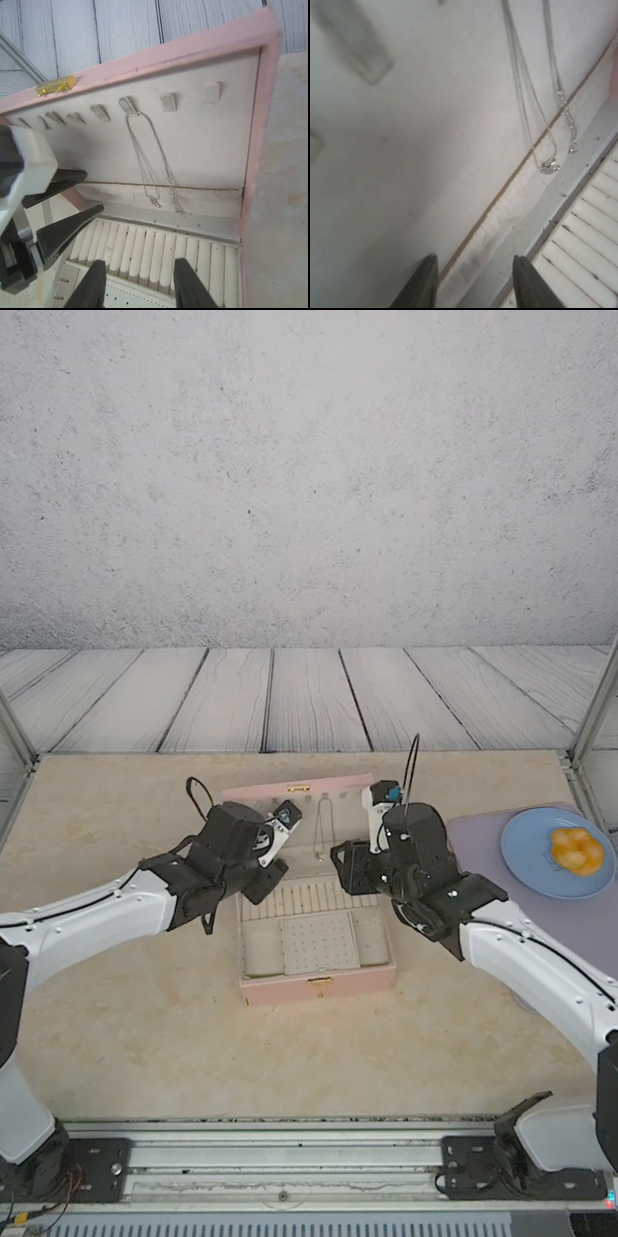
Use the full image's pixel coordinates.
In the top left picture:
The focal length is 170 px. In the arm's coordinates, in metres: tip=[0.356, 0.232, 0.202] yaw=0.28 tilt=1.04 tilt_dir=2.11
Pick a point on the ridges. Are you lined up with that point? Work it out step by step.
Ridges: at (161, 253)
Going straight down, the gripper lands at: (192, 266)
Error right in the image ≈ -0.027 m
Error up in the image ≈ 0.012 m
Image right, in the arm's axes = (cos(yaw), sin(yaw)) = (cos(0.28), sin(0.28)) = (0.961, 0.276)
Image up, in the arm's axes = (-sin(yaw), cos(yaw)) = (-0.276, 0.961)
Move = error right * image right + error up * image up = -0.027 * (0.961, 0.276) + 0.012 * (-0.276, 0.961) = (-0.029, 0.004) m
Goal = tip + move = (0.356, 0.232) + (-0.029, 0.004) = (0.327, 0.236) m
Distance to move = sqrt((-0.029)^2 + 0.004^2) = 0.029 m
Lined up (within 0.02 m)? 0.029 >= 0.02, so no
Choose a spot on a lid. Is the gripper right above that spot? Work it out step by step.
Lid: at (201, 139)
Going straight down, the gripper lands at: (192, 266)
Error right in the image ≈ 0.043 m
Error up in the image ≈ 0.070 m
Image right, in the arm's axes = (cos(yaw), sin(yaw)) = (cos(0.28), sin(0.28)) = (0.961, 0.276)
Image up, in the arm's axes = (-sin(yaw), cos(yaw)) = (-0.276, 0.961)
Move = error right * image right + error up * image up = 0.043 * (0.961, 0.276) + 0.070 * (-0.276, 0.961) = (0.022, 0.079) m
Goal = tip + move = (0.356, 0.232) + (0.022, 0.079) = (0.378, 0.311) m
Distance to move = sqrt(0.022^2 + 0.079^2) = 0.082 m
Lined up (within 0.02 m)? 0.082 >= 0.02, so no
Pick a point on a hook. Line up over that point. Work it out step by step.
Hook: at (127, 105)
Going straight down, the gripper lands at: (192, 266)
Error right in the image ≈ 0.002 m
Error up in the image ≈ 0.085 m
Image right, in the arm's axes = (cos(yaw), sin(yaw)) = (cos(0.28), sin(0.28)) = (0.961, 0.276)
Image up, in the arm's axes = (-sin(yaw), cos(yaw)) = (-0.276, 0.961)
Move = error right * image right + error up * image up = 0.002 * (0.961, 0.276) + 0.085 * (-0.276, 0.961) = (-0.022, 0.082) m
Goal = tip + move = (0.356, 0.232) + (-0.022, 0.082) = (0.334, 0.314) m
Distance to move = sqrt((-0.022)^2 + 0.082^2) = 0.085 m
Lined up already (within 0.02 m)? 0.085 >= 0.02, so no
